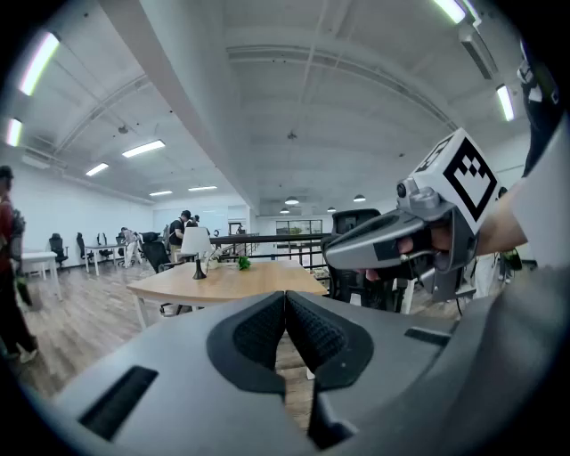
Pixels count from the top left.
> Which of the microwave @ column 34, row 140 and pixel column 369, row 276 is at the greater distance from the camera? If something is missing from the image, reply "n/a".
n/a
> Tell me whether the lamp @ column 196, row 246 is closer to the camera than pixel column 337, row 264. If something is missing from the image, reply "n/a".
No
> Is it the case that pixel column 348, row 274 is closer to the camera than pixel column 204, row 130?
Yes
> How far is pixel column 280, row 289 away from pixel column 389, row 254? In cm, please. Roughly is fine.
70 cm
